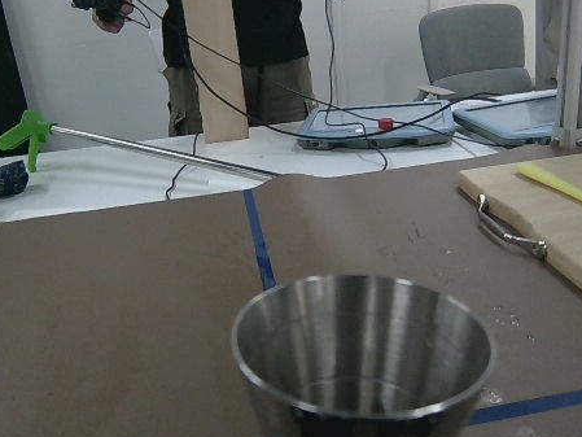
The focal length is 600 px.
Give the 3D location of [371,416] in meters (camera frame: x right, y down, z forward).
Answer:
(0.022, 0.055, 0.167)

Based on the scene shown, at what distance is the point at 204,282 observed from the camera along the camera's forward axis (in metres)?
0.484

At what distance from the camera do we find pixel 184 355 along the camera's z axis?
15.55 inches

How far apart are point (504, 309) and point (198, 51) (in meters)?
0.937

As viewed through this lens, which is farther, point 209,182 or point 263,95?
point 263,95

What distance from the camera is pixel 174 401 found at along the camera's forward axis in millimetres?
356

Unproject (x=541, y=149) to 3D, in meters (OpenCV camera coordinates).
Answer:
(0.286, -0.079, 0.682)

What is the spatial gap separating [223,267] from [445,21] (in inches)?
77.97

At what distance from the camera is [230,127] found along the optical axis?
125.0cm

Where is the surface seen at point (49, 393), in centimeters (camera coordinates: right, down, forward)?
(-14.7, 10.7, 37.4)

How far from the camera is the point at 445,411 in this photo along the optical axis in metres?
0.172

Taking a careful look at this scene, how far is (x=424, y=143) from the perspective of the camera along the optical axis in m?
1.098

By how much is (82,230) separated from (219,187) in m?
0.401

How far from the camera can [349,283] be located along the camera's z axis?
0.759ft

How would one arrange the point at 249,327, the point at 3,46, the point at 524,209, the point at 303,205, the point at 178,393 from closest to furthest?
the point at 249,327 < the point at 178,393 < the point at 524,209 < the point at 303,205 < the point at 3,46

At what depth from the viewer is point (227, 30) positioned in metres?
1.192

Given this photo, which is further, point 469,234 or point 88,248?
point 88,248

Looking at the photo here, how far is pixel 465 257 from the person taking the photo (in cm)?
47.9

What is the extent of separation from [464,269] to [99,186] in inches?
30.47

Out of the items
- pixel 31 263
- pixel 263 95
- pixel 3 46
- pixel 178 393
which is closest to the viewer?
pixel 178 393

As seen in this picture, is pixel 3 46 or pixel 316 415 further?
pixel 3 46

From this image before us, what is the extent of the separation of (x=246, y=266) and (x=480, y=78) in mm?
1995

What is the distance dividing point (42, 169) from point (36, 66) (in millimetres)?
1342
